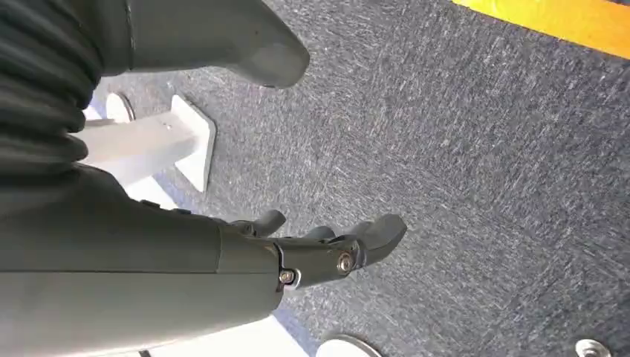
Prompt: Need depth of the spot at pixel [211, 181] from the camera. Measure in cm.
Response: 107.0 cm

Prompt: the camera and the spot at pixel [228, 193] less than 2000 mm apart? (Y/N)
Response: Y

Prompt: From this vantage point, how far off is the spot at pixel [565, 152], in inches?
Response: 18.3 in

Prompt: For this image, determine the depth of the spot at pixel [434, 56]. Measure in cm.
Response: 53.9 cm

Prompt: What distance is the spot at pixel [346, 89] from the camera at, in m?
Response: 0.663 m

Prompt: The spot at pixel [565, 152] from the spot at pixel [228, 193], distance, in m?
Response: 0.858 m

